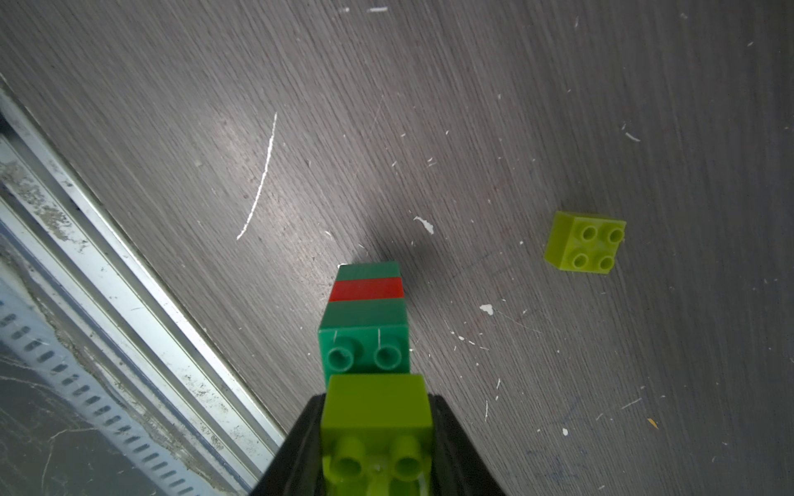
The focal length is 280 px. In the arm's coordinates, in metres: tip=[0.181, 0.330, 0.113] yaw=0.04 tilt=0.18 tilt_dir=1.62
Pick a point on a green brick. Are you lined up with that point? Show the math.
Green brick: at (362, 335)
Spot straight below the gripper: (385, 409)
Error right in the picture ~ -0.008 m
Error up in the picture ~ 0.023 m
Picture right, in the arm's axes = (cos(yaw), sin(yaw)) = (cos(0.04), sin(0.04)) = (0.999, 0.040)
Picture up, in the arm's axes = (-sin(yaw), cos(yaw)) = (-0.040, 0.999)
Move = error right * picture right + error up * picture up = -0.008 * (0.999, 0.040) + 0.023 * (-0.040, 0.999) = (-0.009, 0.023) m
Target = tip + move = (0.181, 0.330) + (-0.009, 0.023) = (0.172, 0.353) m
Length of the move = sqrt((-0.009)**2 + 0.023**2) = 0.025 m
Lined up (within 0.02 m)? 0.025 >= 0.02, so no
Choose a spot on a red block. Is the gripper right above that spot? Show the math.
Red block: at (365, 288)
Spot straight below the gripper: (385, 409)
Error right in the picture ~ -0.009 m
Error up in the picture ~ 0.026 m
Picture right, in the arm's axes = (cos(yaw), sin(yaw)) = (cos(0.04), sin(0.04)) = (0.999, 0.040)
Picture up, in the arm's axes = (-sin(yaw), cos(yaw)) = (-0.040, 0.999)
Move = error right * picture right + error up * picture up = -0.009 * (0.999, 0.040) + 0.026 * (-0.040, 0.999) = (-0.010, 0.026) m
Target = tip + move = (0.181, 0.330) + (-0.010, 0.026) = (0.171, 0.356) m
Length of the move = sqrt((-0.010)**2 + 0.026**2) = 0.028 m
Lined up (within 0.02 m)? 0.028 >= 0.02, so no
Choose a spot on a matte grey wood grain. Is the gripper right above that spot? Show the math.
Matte grey wood grain: at (155, 87)
Spot straight below the gripper: (385, 409)
Error right in the picture ~ -0.131 m
Error up in the picture ~ 0.113 m
Picture right, in the arm's axes = (cos(yaw), sin(yaw)) = (cos(0.04), sin(0.04)) = (0.999, 0.040)
Picture up, in the arm's axes = (-sin(yaw), cos(yaw)) = (-0.040, 0.999)
Move = error right * picture right + error up * picture up = -0.131 * (0.999, 0.040) + 0.113 * (-0.040, 0.999) = (-0.135, 0.108) m
Target = tip + move = (0.181, 0.330) + (-0.135, 0.108) = (0.046, 0.438) m
Length of the move = sqrt((-0.135)**2 + 0.108**2) = 0.173 m
Lined up (within 0.02 m)? 0.173 >= 0.02, so no
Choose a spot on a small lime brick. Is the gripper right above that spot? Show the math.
Small lime brick: at (585, 236)
Spot straight below the gripper: (385, 409)
Error right in the picture ~ 0.117 m
Error up in the picture ~ 0.038 m
Picture right, in the arm's axes = (cos(yaw), sin(yaw)) = (cos(0.04), sin(0.04)) = (0.999, 0.040)
Picture up, in the arm's axes = (-sin(yaw), cos(yaw)) = (-0.040, 0.999)
Move = error right * picture right + error up * picture up = 0.117 * (0.999, 0.040) + 0.038 * (-0.040, 0.999) = (0.115, 0.043) m
Target = tip + move = (0.181, 0.330) + (0.115, 0.043) = (0.296, 0.373) m
Length of the move = sqrt(0.115**2 + 0.043**2) = 0.123 m
Lined up (within 0.02 m)? 0.123 >= 0.02, so no
